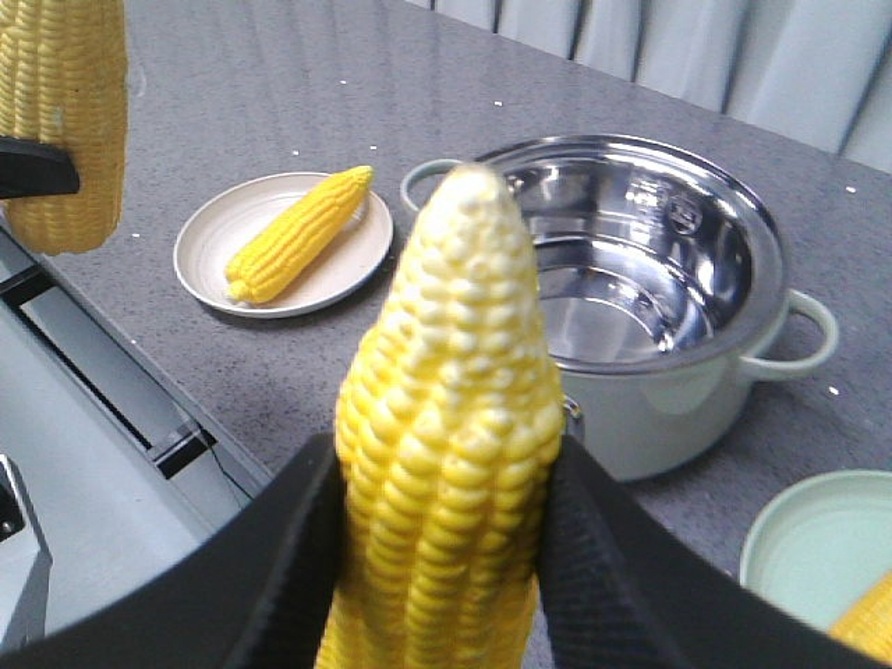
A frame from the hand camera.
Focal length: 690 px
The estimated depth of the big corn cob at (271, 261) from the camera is 59cm.
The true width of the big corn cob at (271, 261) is 5cm.
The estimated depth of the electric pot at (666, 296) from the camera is 52cm.
